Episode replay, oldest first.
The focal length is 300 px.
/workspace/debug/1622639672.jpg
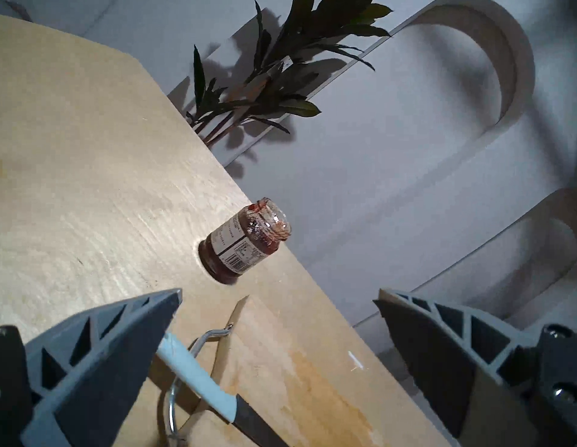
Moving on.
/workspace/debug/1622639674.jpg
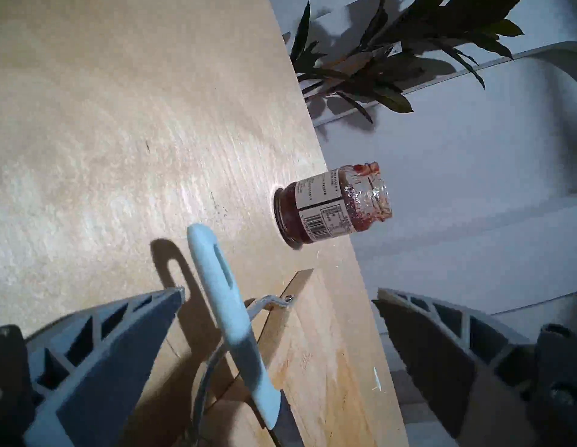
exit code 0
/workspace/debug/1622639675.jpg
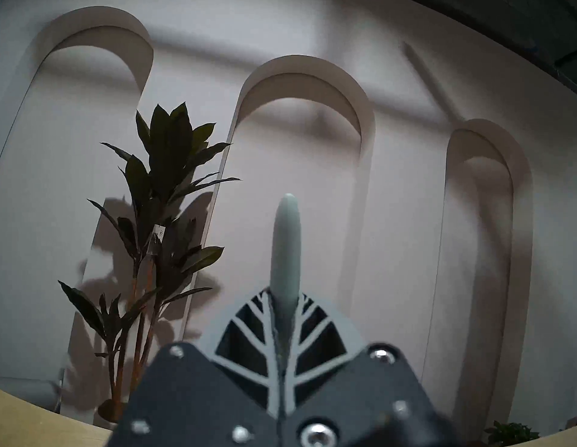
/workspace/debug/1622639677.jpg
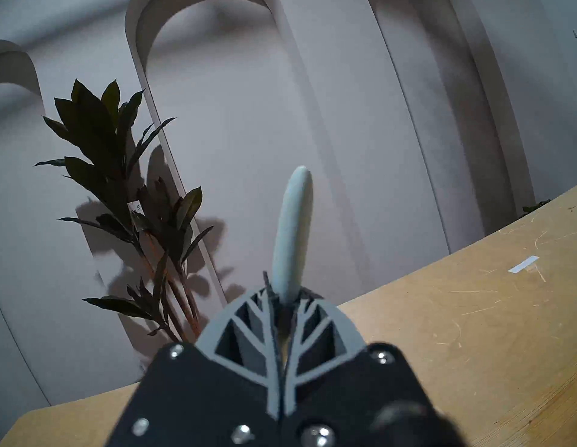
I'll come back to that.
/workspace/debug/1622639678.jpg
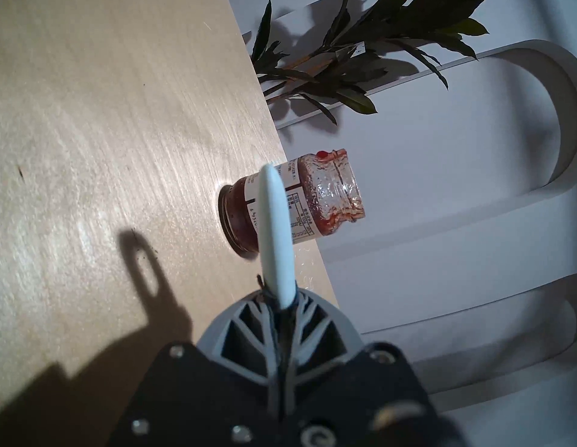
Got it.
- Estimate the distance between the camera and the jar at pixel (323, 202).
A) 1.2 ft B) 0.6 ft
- B) 0.6 ft
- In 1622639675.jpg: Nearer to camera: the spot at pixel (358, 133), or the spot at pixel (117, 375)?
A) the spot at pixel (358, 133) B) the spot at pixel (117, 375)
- B) the spot at pixel (117, 375)
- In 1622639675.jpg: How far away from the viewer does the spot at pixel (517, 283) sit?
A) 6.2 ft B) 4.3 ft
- A) 6.2 ft
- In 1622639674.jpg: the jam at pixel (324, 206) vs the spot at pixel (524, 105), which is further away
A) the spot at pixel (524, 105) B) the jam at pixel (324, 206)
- A) the spot at pixel (524, 105)
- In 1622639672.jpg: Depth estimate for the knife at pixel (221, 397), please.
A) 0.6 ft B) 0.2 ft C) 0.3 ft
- A) 0.6 ft
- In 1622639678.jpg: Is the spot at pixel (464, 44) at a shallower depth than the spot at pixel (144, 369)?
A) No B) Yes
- A) No
